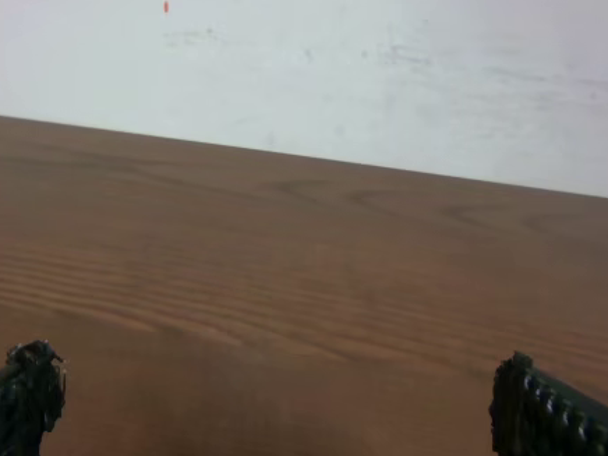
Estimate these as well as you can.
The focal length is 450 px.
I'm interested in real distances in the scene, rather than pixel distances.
the spot at x=109, y=272 ↔ the spot at x=27, y=94 distance	15 inches
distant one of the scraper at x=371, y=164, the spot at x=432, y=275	scraper not visible
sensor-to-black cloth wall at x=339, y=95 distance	not in the image
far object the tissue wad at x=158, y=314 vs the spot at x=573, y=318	no tissue wad in view
closer to camera (the spot at x=175, y=138 vs the spot at x=583, y=320)	the spot at x=583, y=320
